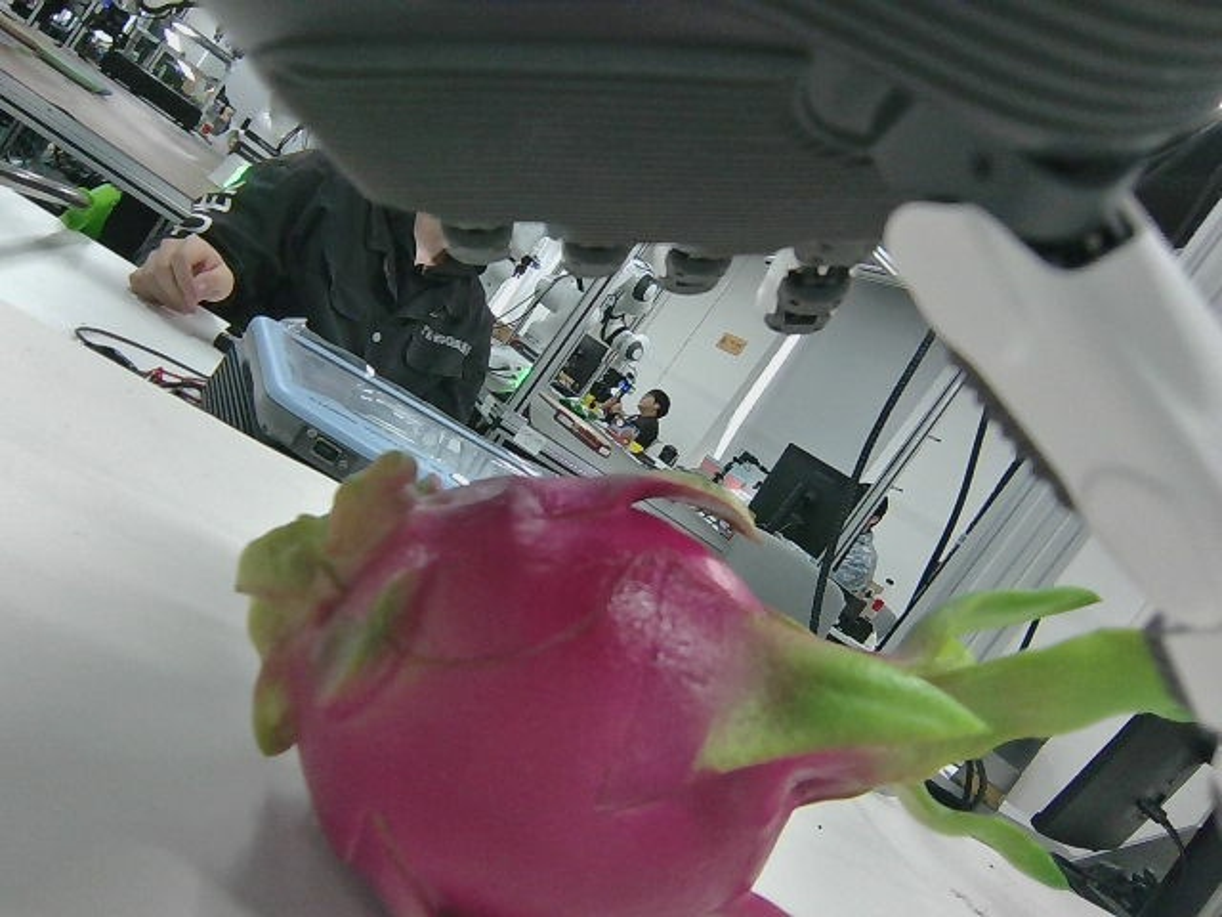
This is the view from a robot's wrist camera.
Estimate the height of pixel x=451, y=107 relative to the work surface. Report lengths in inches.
5.3 inches
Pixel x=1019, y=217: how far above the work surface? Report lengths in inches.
6.1 inches
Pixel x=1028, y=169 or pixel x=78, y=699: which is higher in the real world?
Pixel x=1028, y=169
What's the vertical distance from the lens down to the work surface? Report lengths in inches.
4.9 inches
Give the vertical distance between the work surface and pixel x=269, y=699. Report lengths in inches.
1.1 inches
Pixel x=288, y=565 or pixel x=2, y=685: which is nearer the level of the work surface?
Pixel x=2, y=685
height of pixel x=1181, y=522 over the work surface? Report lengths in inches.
5.6 inches
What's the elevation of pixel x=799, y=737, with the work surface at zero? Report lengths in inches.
3.5 inches
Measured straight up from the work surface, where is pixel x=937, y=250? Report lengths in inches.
5.9 inches
